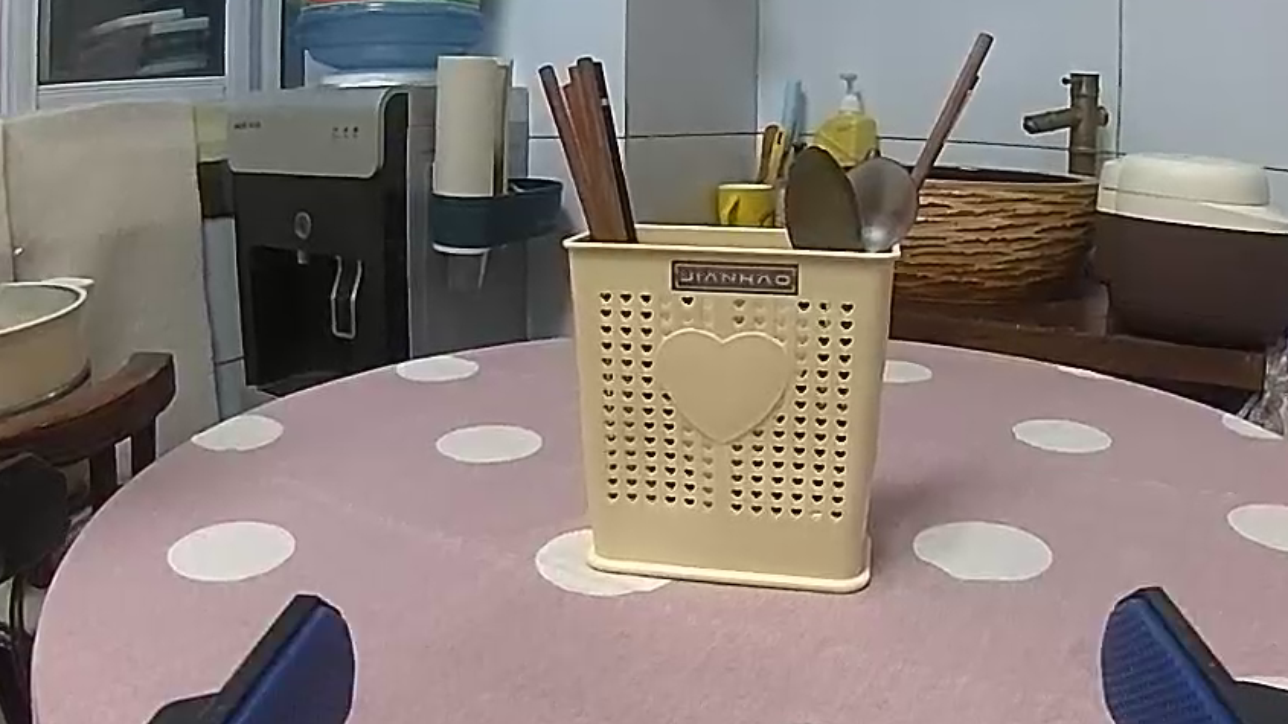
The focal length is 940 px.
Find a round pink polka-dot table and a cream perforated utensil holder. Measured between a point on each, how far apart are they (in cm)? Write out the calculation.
Round pink polka-dot table: pixel (570, 721), depth ~ 31.4 cm
Cream perforated utensil holder: pixel (732, 400), depth ~ 40.0 cm
Offset across the image ~ 12.6 cm
Depth offset = 40.0 - 31.4 = 8.6 cm
Total distance = sqrt(offset across the image**2 + depth offset**2) = sqrt(12.6**2 + 8.6**2) = 15.3 cm
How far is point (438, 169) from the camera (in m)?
1.068
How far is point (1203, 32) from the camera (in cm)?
120.7
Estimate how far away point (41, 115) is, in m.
0.897
